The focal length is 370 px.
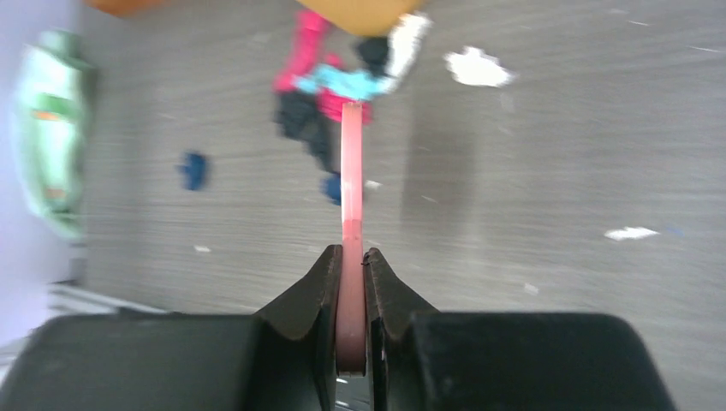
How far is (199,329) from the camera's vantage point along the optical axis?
3.3 centimetres

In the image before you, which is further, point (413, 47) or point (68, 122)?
point (68, 122)

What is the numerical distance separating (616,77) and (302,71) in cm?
30.6

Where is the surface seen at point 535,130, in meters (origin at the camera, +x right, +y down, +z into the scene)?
(0.156, -0.070, 0.324)

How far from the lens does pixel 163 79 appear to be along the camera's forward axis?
1.767 feet

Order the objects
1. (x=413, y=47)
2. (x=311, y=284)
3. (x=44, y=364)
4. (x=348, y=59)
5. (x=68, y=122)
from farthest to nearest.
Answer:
(x=68, y=122)
(x=348, y=59)
(x=413, y=47)
(x=311, y=284)
(x=44, y=364)

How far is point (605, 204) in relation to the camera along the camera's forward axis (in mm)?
303

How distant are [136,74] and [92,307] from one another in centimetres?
41.2

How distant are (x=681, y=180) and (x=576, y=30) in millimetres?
145

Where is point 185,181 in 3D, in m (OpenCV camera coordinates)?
(-0.241, -0.039, 0.513)

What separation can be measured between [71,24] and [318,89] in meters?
0.55

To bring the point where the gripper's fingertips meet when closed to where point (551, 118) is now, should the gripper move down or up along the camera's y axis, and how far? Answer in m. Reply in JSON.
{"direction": "up", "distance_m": 0.097}

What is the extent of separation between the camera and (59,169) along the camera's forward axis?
64.2 cm

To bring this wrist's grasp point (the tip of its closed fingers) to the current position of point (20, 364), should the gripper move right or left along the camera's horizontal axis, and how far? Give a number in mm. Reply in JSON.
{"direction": "left", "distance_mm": 26}

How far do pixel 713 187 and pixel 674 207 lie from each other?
0.089 ft

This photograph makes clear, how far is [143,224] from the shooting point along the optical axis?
1.881ft

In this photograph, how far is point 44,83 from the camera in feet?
1.92

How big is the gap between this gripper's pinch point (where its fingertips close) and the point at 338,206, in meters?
0.27

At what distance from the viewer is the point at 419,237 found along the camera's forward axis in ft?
1.23

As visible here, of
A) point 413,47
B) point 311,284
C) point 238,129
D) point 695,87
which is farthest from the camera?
point 238,129

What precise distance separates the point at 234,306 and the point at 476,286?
1.044 ft

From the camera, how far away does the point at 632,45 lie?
29.0 cm

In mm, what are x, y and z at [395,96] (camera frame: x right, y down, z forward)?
(38, -117, 380)

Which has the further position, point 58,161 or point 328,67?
point 58,161

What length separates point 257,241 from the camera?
47.1 centimetres

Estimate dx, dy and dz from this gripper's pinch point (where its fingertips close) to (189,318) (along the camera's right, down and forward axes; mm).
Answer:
(-13, -8, -115)

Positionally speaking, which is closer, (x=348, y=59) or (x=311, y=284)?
(x=311, y=284)
